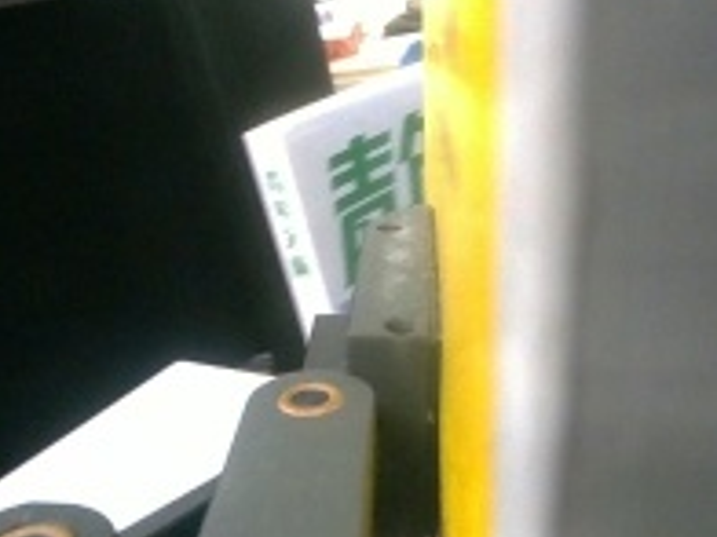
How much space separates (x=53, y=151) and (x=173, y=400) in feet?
3.031

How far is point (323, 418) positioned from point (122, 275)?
1.587 meters

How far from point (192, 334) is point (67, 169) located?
1.436ft

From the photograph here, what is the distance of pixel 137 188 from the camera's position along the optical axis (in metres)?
1.608

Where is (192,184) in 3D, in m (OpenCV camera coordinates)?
(-0.348, -0.180, 1.702)

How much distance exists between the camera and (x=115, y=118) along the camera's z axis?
156.2 centimetres

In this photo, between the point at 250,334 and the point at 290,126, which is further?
the point at 250,334

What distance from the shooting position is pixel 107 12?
1.532 m

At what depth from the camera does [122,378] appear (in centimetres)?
161.9

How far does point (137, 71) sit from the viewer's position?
1.589m

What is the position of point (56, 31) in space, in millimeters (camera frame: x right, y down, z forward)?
(-547, -435, 1464)

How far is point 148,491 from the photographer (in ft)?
1.912

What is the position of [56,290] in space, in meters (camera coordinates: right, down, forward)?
(-0.547, 0.037, 1.499)

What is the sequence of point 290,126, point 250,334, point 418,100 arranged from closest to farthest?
point 290,126 → point 418,100 → point 250,334

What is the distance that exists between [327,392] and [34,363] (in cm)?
151.5

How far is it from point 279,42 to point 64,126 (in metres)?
0.442

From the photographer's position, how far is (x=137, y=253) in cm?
161.9

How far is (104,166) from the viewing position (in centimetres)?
155.2

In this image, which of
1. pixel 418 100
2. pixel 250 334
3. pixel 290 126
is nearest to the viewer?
pixel 290 126

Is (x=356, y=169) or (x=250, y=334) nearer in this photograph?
(x=356, y=169)

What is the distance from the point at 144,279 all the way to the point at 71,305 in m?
0.161

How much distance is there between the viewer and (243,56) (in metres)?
1.578
